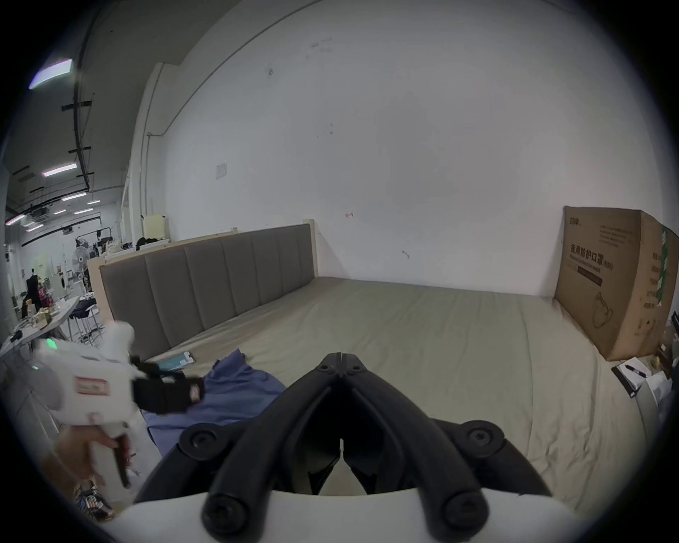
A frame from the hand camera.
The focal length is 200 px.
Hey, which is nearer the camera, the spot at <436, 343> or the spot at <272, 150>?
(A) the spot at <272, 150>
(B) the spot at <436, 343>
(B)
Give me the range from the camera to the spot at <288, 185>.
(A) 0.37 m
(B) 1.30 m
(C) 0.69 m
(B)
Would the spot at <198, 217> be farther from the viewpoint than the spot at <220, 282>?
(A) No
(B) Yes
(B)
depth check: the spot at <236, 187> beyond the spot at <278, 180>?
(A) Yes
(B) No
(A)
